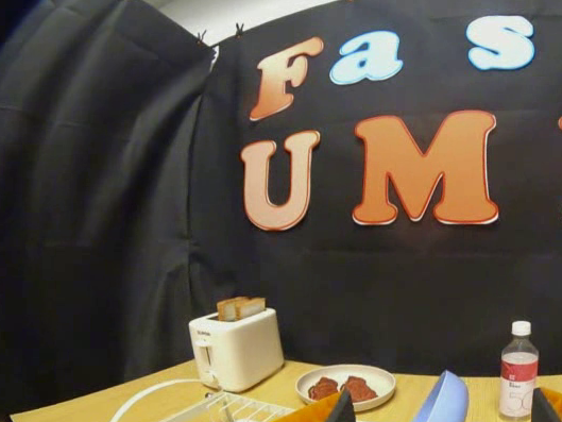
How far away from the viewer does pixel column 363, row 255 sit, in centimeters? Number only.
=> 81.3
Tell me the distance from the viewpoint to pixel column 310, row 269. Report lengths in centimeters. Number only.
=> 90.0
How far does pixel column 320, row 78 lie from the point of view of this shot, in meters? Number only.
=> 0.984
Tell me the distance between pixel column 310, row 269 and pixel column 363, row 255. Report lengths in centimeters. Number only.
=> 15.8
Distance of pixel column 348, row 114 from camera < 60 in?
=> Yep
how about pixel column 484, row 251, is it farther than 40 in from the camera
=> Nope
